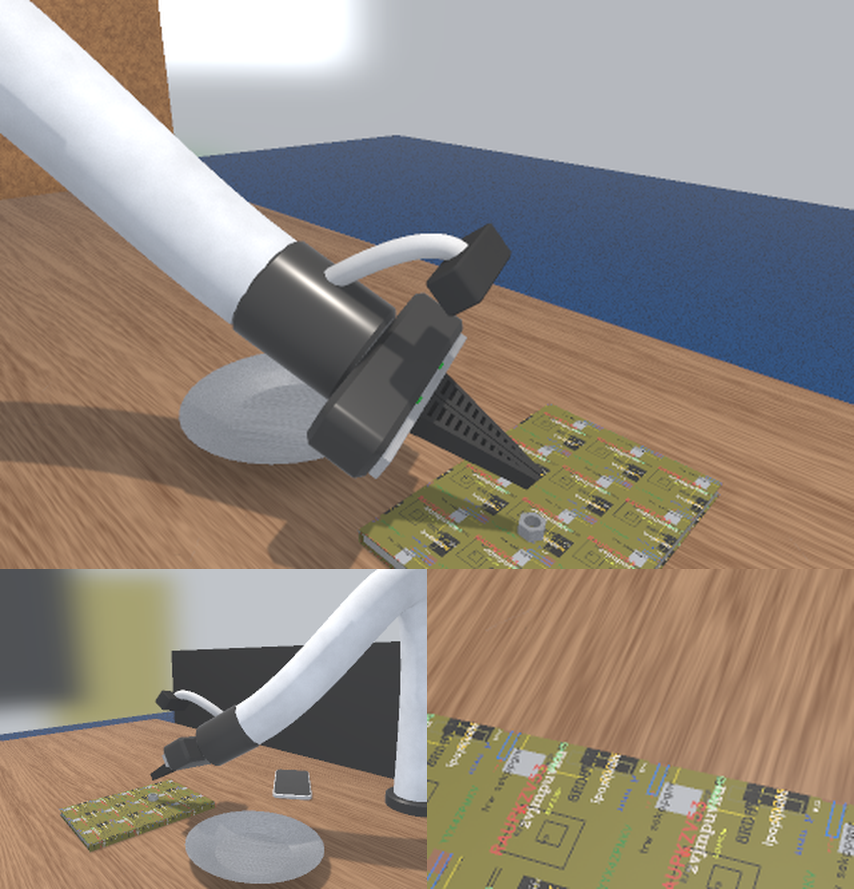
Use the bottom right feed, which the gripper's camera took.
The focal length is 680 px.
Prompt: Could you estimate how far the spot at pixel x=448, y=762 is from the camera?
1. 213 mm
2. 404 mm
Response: 1

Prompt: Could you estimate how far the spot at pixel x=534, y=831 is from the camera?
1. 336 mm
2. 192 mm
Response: 2

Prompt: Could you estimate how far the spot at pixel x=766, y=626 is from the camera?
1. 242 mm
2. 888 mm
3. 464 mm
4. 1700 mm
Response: 1

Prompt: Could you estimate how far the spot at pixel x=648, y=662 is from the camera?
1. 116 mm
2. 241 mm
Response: 2

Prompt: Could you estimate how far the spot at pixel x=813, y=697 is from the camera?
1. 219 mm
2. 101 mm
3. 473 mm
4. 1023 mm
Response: 1

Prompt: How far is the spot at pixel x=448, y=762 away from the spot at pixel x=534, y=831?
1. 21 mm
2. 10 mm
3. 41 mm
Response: 3

